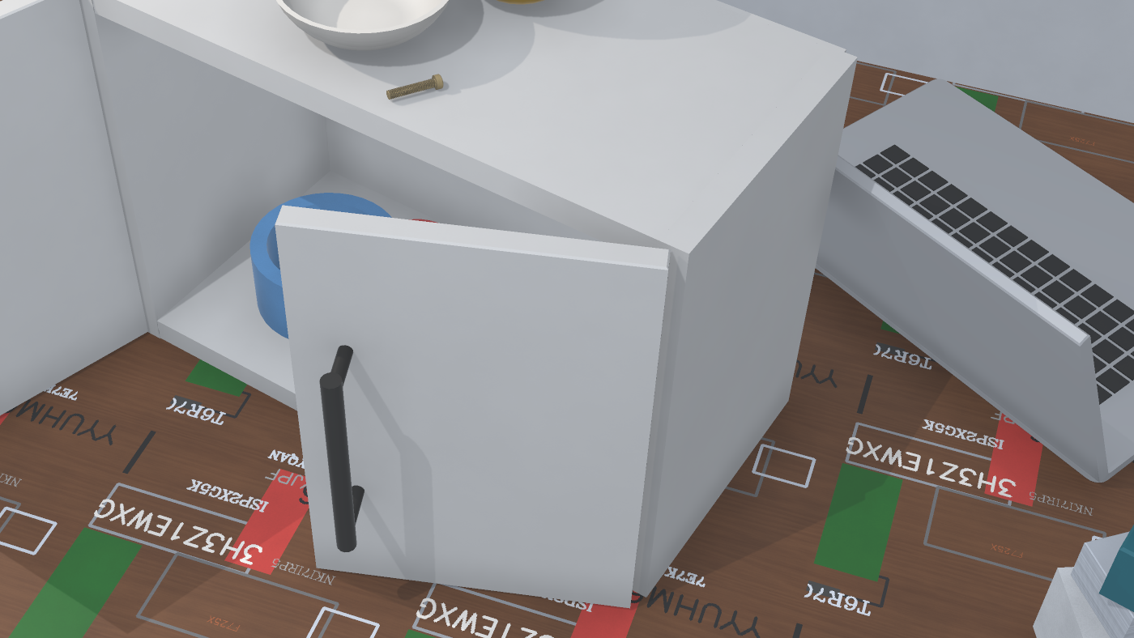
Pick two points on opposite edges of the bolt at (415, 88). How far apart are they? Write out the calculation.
Real size ≈ 3.0 cm
Endpoints: (388, 98), (442, 80)
Size in the image = sqrt((442 - 388)^2 + (98 - 80)^2) = 57 px
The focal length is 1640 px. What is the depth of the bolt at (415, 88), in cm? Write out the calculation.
Depth = focal length * real size / size in the image = 1640 * 3.0 / 57 = 86.3 cm
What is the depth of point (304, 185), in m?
1.173
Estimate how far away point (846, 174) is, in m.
0.937
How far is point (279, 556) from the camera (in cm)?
97.3
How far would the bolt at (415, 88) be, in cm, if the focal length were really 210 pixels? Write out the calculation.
Depth = focal length * real size / size in the image = 210 * 3.0 / 57 = 11.1 cm
